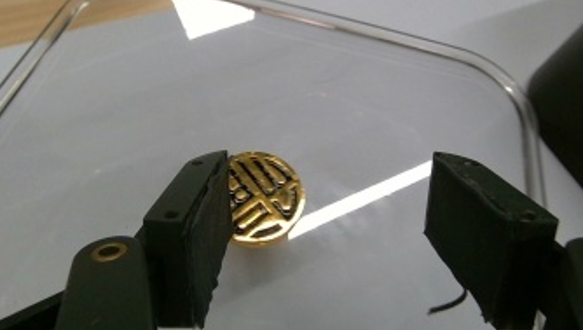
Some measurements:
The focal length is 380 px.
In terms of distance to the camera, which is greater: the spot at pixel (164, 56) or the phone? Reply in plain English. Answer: This image doesn't seem to have a phone in it.
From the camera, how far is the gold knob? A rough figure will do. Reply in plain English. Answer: Judging by eye, the gold knob is 13 centimeters from the camera.
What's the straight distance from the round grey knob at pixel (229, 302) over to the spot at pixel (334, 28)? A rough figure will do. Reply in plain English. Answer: The camera can't see the round grey knob from here.
